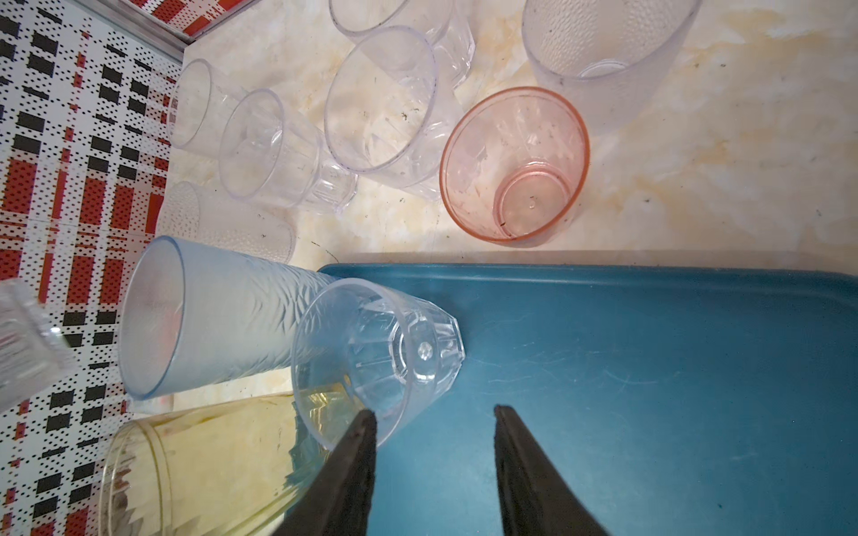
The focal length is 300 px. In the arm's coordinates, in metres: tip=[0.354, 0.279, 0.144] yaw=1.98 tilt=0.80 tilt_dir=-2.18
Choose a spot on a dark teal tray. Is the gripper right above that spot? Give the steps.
Dark teal tray: pixel (677, 382)
Spot straight below the gripper: (522, 377)
Error right in the picture ≈ 0.084 m
Error up in the picture ≈ 0.004 m
Picture right, in the arm's axes = (cos(yaw), sin(yaw)) = (cos(1.98), sin(1.98)) = (-0.398, 0.917)
Picture up, in the arm's axes = (-sin(yaw), cos(yaw)) = (-0.917, -0.398)
Move = error right × picture right + error up × picture up = 0.084 × (-0.398, 0.917) + 0.004 × (-0.917, -0.398) = (-0.037, 0.075) m
Target = tip + move = (0.354, 0.279) + (-0.037, 0.075) = (0.317, 0.354) m
Length of the move = √((-0.037)² + 0.075²) = 0.084 m
Lined up (within 0.02 m)? 0.084 ≥ 0.02, so no
